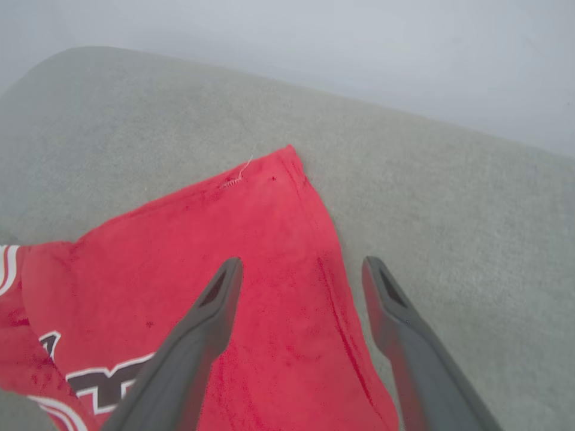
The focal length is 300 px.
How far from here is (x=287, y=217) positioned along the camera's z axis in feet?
0.85

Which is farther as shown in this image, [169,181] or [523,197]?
[169,181]

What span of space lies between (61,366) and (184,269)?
10.8 cm

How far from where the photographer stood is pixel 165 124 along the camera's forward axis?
1.147 feet

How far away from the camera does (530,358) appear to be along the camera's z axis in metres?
0.19

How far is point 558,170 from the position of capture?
0.863 feet

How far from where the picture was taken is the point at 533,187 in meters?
0.26

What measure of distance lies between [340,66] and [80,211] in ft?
1.33

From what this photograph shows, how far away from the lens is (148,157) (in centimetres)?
32.4

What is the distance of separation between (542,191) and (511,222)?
0.05m

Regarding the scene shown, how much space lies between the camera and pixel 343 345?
0.20 metres

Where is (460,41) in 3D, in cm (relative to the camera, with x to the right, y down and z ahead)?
(21.8, -21.9, 36.0)

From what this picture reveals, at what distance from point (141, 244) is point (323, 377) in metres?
0.19

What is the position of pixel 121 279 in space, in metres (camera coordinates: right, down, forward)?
(-0.137, 0.054, 0.249)

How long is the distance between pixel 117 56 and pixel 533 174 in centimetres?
55.9

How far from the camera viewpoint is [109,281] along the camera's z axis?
24.8cm

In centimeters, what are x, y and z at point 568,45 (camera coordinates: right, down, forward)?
(31.6, -19.2, 30.9)

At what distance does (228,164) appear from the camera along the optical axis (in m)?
0.30

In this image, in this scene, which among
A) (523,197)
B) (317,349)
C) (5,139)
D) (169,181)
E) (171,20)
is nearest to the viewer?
(317,349)

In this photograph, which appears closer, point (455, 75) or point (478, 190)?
point (478, 190)

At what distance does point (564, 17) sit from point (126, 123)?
50.6 cm

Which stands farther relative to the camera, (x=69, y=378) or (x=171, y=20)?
(x=171, y=20)

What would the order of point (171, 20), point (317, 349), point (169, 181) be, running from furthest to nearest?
point (171, 20) > point (169, 181) > point (317, 349)
